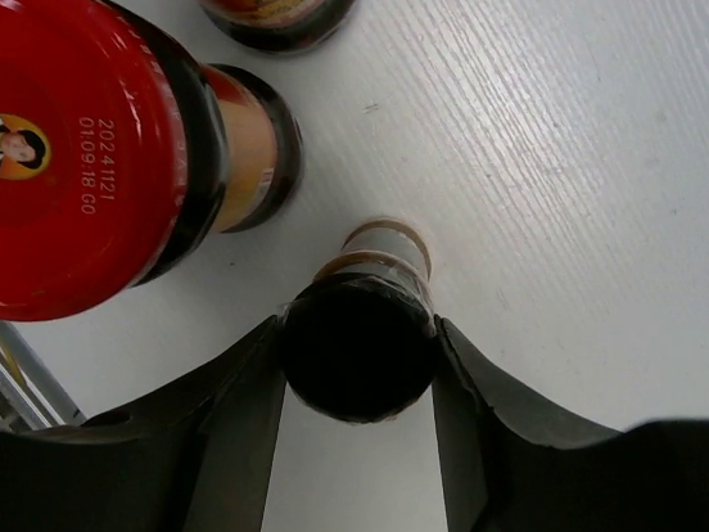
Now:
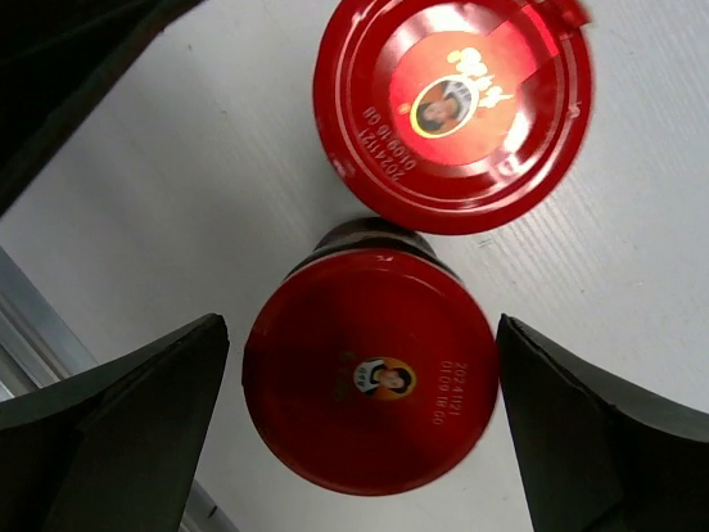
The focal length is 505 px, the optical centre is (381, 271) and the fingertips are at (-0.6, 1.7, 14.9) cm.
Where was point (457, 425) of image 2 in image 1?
[119, 216]
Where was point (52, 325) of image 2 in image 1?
out of view
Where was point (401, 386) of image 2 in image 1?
[33, 159]
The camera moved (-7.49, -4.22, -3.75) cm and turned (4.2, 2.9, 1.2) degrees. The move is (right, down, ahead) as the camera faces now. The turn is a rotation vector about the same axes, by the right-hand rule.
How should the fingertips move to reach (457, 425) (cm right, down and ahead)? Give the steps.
Match in image 1: (119, 216)
Lens distortion: small
With the camera's turn undone = (119, 216) rotated by (-4.2, -2.9, -1.2) degrees = (86, 258)
Shift in x = 86 - 457 = -371 px
Pixels from centre = 86 - 381 = -295 px
Depth = (focal length * move right - pixels from centre * move ahead) / shift = (505 * (-7.49) - (-295) * (-3.75)) / (-371) = (-3782.45 - 1106.25) / (-371) = -4888.7 / (-371) = 13.2 cm
Right of the camera = (x - centre x) * depth / focal length = (457 - 381) * 13.2 / 505 = 2.0 cm
Down from the camera = (y - centre y) * depth / focal length = (425 - 271) * 13.2 / 505 = 4.0 cm
Offset = (right, down, depth) - fingertips = (2.0, 4.0, 13.2) - (-0.6, 1.7, 14.9) = (2.6, 2.3, -1.7) cm
Would the fingertips close on that exact spot? maybe
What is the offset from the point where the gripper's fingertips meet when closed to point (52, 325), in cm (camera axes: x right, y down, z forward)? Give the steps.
Match in image 1: out of view, so can't triangulate
Depth ≈ 26.4 cm
Right of the camera ≈ -17.5 cm
Down from the camera ≈ 2.9 cm
Offset = (right, down, depth) - fingertips = (-17.5, 2.9, 26.4) - (-0.6, 1.7, 14.9) = (-16.9, 1.2, 11.5) cm
Would the fingertips close on that exact spot? no
